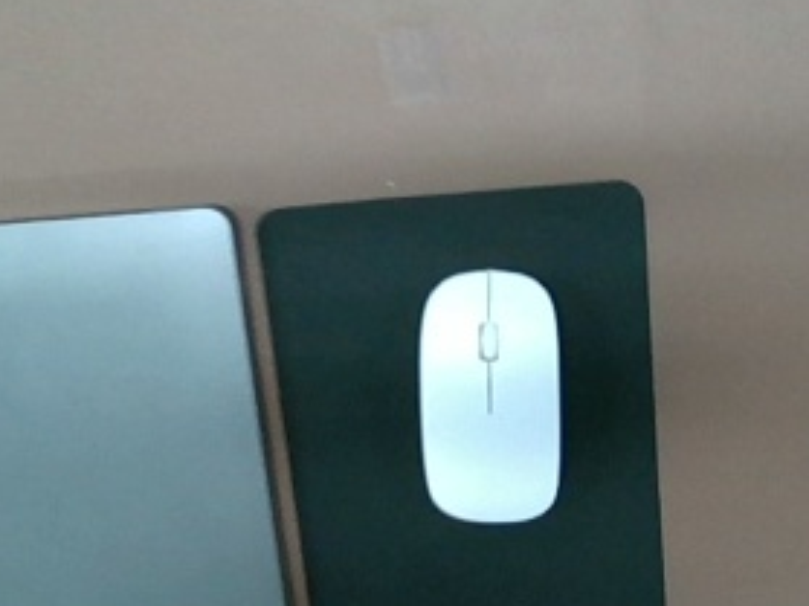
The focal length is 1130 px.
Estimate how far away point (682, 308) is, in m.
0.469
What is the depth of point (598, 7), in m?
0.439
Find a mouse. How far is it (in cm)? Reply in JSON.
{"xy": [488, 320], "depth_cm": 47.1}
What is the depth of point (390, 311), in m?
0.479
